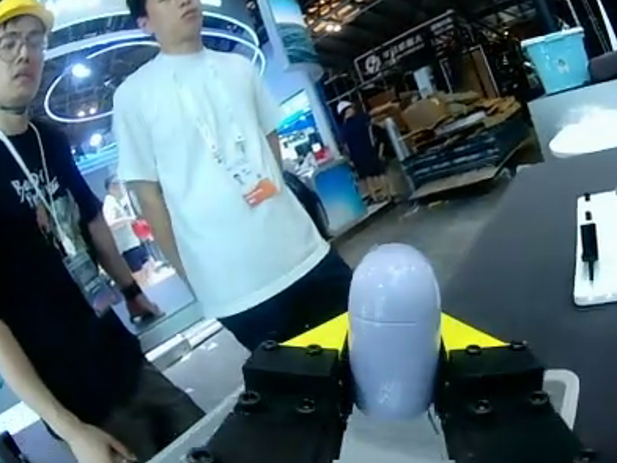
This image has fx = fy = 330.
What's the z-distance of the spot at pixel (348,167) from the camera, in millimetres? Roughly 3510 mm from the viewpoint.
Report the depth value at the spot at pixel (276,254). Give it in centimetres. Around 72.3 cm.
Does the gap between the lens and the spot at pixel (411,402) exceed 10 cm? no
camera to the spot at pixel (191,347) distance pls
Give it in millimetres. 2515 mm from the camera.
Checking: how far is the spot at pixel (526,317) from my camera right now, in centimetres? 27.1 cm, roughly.
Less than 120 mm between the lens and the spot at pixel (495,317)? no
